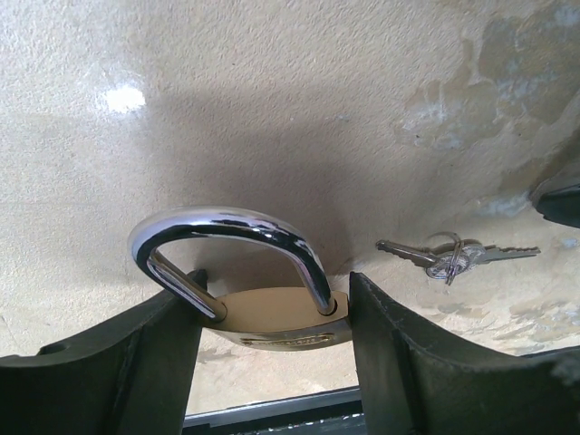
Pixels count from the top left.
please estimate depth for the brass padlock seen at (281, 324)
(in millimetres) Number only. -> 124
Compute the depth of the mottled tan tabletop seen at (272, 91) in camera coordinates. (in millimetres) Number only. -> 101
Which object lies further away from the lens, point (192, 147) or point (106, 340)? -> point (192, 147)
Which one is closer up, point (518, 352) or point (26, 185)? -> point (26, 185)
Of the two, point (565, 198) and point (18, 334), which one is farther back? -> point (18, 334)
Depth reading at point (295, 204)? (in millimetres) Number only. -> 129
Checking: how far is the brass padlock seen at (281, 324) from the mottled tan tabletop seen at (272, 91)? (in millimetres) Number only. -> 77
